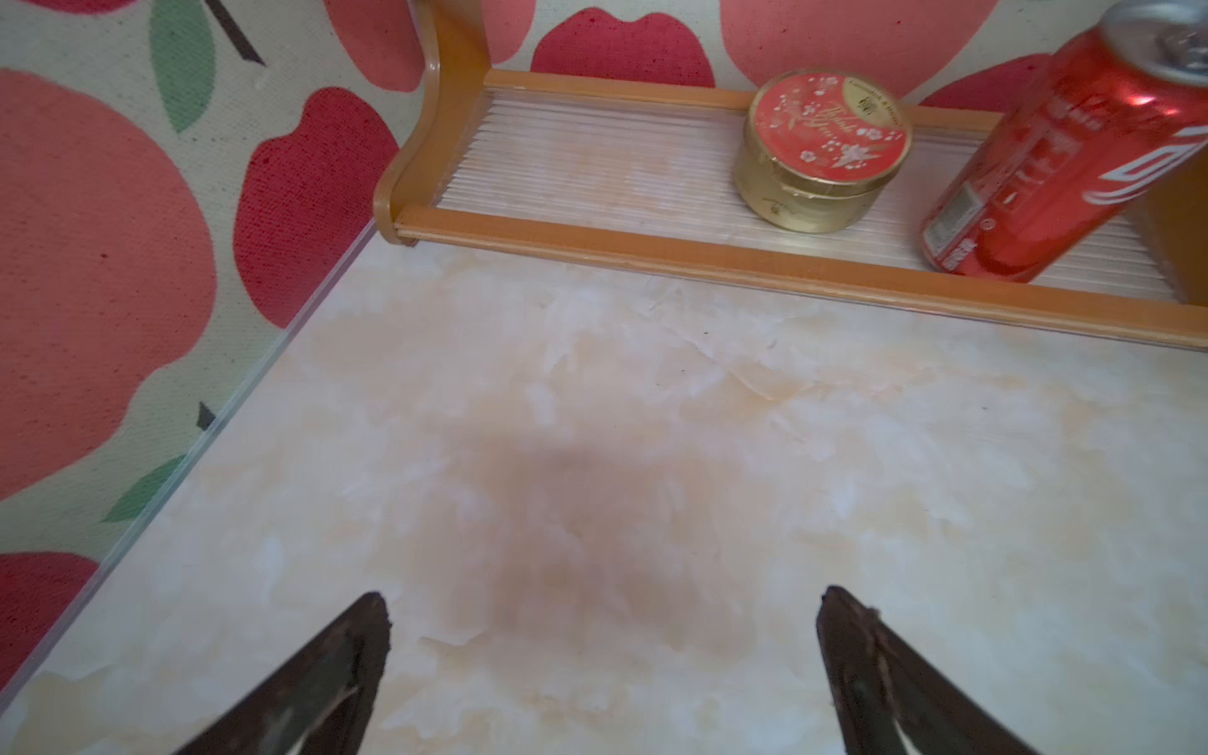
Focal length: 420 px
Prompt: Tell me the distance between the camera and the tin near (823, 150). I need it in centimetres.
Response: The depth is 25.0 cm.

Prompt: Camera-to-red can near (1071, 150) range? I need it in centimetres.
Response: I'd estimate 17.8 cm.

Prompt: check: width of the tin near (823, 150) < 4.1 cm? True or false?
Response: false

